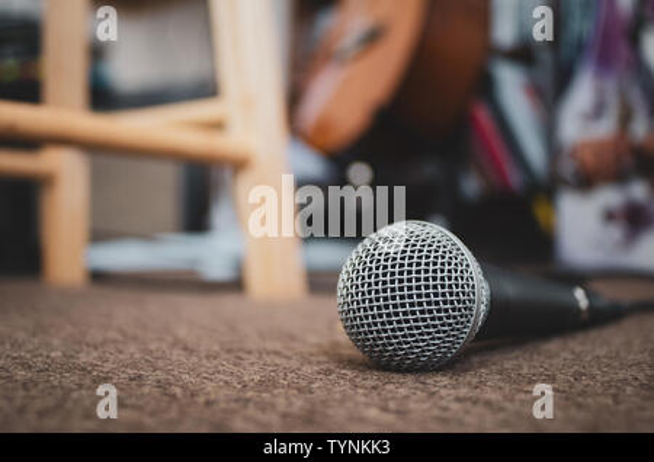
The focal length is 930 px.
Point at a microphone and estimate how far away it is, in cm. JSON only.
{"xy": [445, 300], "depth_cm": 38.0}
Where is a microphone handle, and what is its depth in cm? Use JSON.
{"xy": [539, 305], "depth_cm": 44.5}
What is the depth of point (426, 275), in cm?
37.8
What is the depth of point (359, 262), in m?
0.396
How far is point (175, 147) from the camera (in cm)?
63.2
